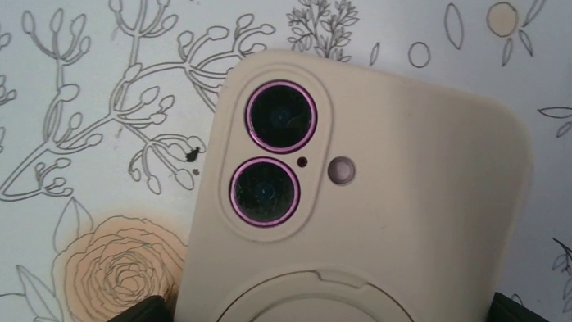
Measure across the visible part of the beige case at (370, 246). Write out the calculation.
Actual size ≈ 8.0 cm
Edges: (195, 211), (498, 273)
Size in pixels = sqrt((498 - 195)^2 + (273 - 211)^2) = 309 px
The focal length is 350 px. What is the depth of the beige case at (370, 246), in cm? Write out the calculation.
Depth = focal length * actual size / size in pixels = 350 * 8.0 / 309 = 9.1 cm
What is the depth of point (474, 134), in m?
0.087
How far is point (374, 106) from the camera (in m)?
0.084
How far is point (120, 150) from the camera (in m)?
0.093
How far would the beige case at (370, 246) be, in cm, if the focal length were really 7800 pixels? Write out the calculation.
Depth = focal length * actual size / size in pixels = 7800 * 8.0 / 309 = 201.9 cm
